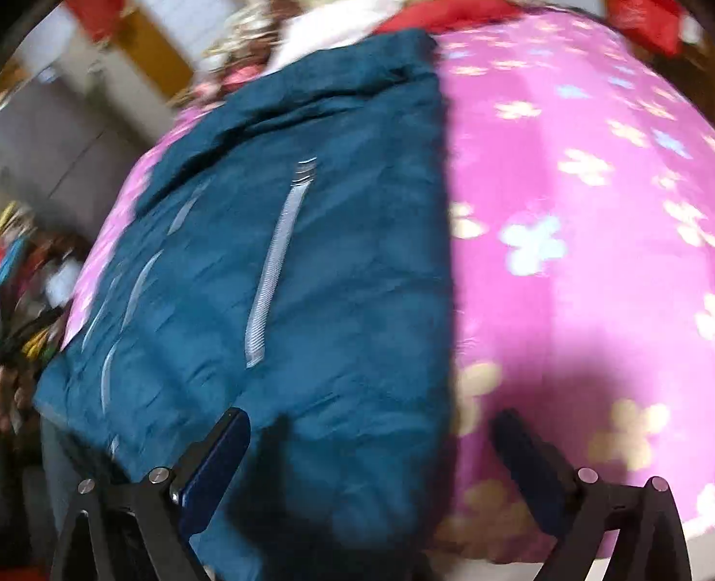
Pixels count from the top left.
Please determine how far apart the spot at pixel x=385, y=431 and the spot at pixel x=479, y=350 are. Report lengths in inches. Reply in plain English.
Looks like 2 inches.
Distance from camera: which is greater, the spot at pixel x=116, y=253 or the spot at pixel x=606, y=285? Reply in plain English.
Looks like the spot at pixel x=116, y=253.
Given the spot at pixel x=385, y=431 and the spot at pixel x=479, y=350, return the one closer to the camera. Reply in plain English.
the spot at pixel x=385, y=431
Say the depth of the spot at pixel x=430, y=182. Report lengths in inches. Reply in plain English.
Around 6 inches.
